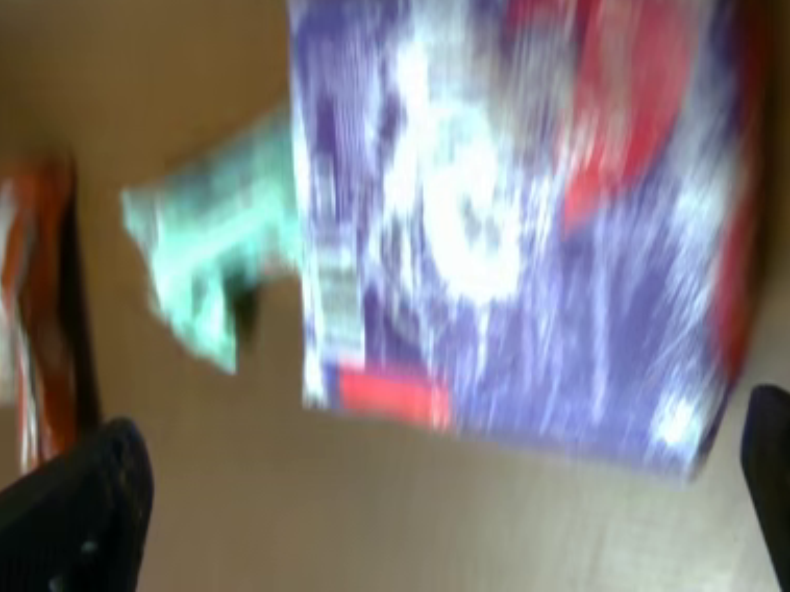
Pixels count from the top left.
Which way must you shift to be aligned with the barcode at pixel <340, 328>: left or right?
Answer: Pretty sure it's left.
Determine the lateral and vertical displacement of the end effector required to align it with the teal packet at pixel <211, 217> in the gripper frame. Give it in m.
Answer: It's 0.082 meters left and 0.036 meters down in the gripper's frame.
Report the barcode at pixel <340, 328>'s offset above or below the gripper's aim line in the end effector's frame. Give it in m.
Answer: The gripper's vertical error to the barcode at pixel <340, 328>, expressed in its own frame, is 0.045 meters down.
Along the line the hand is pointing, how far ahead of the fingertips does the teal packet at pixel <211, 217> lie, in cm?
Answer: Still 16.0 centimeters.
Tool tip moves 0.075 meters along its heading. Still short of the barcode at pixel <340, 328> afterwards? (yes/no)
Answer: Yes
